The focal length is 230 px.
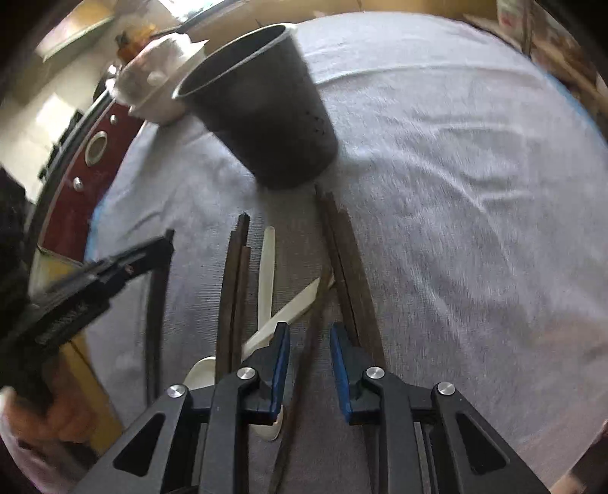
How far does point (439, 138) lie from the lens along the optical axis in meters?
0.134

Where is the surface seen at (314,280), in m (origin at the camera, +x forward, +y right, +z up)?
(0.141, 0.004, -0.007)

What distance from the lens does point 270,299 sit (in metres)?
0.144

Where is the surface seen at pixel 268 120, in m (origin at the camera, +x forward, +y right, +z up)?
(0.105, -0.021, 0.079)

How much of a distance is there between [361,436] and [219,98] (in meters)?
0.193

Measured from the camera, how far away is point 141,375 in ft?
0.588

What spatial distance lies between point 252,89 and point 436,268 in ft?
0.437

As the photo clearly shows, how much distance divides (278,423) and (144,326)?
16.7cm

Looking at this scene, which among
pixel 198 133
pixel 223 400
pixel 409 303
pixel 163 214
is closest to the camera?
pixel 223 400

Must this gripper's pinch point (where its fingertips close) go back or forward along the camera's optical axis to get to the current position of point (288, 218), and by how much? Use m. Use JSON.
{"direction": "forward", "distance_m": 0.029}

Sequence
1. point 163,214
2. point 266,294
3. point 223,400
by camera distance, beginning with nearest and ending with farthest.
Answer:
point 223,400
point 266,294
point 163,214

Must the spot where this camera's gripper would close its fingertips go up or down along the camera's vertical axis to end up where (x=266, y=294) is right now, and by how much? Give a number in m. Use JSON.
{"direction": "up", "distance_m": 0.020}

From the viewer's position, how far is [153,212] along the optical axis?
23.5cm

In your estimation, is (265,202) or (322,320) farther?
(265,202)

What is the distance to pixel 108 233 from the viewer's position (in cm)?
28.9

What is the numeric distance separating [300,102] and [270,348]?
0.127 meters

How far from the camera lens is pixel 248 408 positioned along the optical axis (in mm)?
66

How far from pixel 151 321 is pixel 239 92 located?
0.687ft

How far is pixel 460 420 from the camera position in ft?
0.168

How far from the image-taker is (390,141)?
14.7 cm

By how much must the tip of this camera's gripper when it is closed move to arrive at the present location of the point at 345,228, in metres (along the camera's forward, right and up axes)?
(0.012, 0.022, 0.060)

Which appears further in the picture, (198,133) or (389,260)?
(198,133)

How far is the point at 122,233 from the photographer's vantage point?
262mm

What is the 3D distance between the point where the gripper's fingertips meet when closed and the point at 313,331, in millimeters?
4

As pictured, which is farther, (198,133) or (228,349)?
(198,133)

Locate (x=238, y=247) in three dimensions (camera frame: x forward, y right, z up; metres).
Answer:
(0.155, -0.048, 0.014)

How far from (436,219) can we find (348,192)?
0.195 feet
